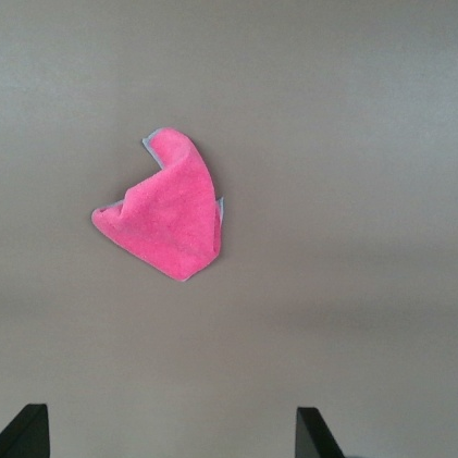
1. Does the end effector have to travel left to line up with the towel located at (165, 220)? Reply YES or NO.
YES
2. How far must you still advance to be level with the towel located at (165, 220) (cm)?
38.6
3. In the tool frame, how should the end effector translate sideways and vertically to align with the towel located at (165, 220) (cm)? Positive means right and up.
-3.4, 7.0
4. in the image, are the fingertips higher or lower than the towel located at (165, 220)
lower
